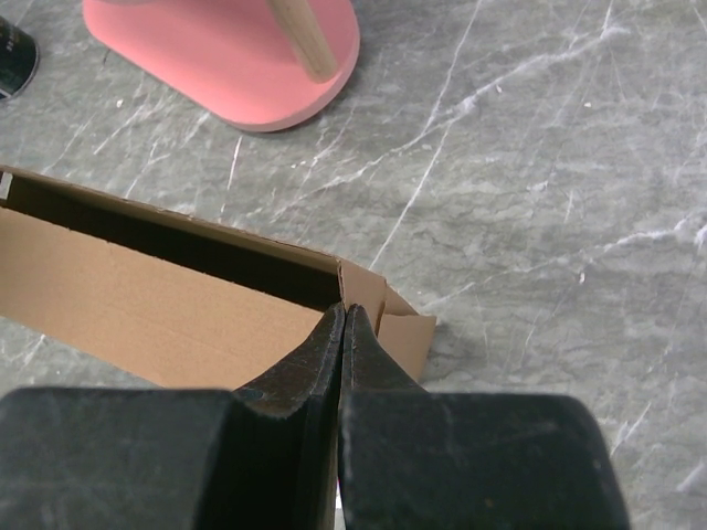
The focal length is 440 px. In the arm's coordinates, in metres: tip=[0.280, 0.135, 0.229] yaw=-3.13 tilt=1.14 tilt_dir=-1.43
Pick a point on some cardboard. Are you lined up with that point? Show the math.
Cardboard: at (182, 300)
Where the gripper would land if lowered vertically: (429, 349)
Gap right in the picture ~ -0.092 m
Gap up in the picture ~ 0.014 m
Picture right, in the arm's axes = (cos(yaw), sin(yaw)) = (cos(-3.13), sin(-3.13)) = (-1.000, -0.012)
Picture up, in the arm's axes = (-sin(yaw), cos(yaw)) = (0.012, -1.000)
Move = gap right * picture right + gap up * picture up = -0.092 * (-1.000, -0.012) + 0.014 * (0.012, -1.000) = (0.092, -0.013) m
New position = tip + move = (0.280, 0.135) + (0.092, -0.013) = (0.372, 0.122) m
Distance to move = sqrt(0.092**2 + (-0.013)**2) = 0.093 m
Lined up (within 0.02 m)? 0.093 >= 0.02, so no
